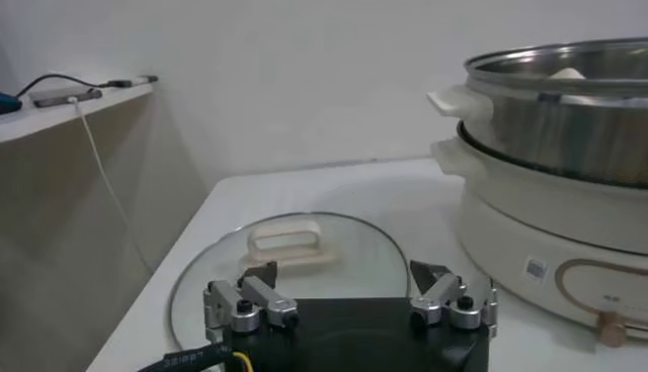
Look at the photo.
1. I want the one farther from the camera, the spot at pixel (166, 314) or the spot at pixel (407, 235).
the spot at pixel (407, 235)
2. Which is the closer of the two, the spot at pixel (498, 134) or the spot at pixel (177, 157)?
the spot at pixel (498, 134)
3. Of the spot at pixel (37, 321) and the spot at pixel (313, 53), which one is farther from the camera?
the spot at pixel (37, 321)
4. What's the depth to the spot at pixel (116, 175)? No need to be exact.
29 inches
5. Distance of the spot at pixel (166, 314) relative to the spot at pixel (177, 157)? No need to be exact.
17 inches
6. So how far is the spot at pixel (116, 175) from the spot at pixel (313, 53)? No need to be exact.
20 inches
